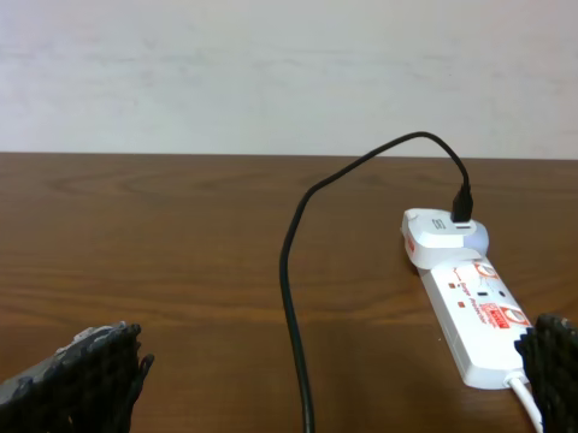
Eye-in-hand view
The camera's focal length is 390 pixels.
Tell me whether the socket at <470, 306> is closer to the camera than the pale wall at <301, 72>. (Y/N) Y
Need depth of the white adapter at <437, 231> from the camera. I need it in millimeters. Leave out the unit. 333
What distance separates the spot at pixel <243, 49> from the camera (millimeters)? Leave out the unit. 539
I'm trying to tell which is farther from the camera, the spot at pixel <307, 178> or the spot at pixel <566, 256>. spot at pixel <307, 178>
